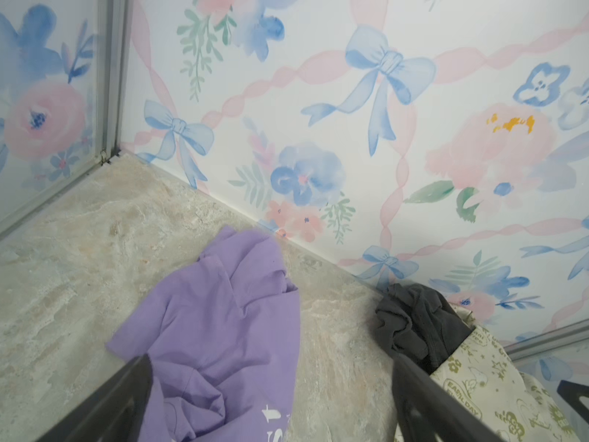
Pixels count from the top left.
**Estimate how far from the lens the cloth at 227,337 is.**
I'd say 35 cm.

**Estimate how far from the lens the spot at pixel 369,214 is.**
I'd say 57 cm.

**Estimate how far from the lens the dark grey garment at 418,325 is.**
I'd say 55 cm.

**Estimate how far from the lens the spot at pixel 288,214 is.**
I'd say 59 cm.

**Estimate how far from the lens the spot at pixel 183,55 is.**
I'd say 41 cm.

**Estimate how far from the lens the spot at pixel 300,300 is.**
I'd say 50 cm.

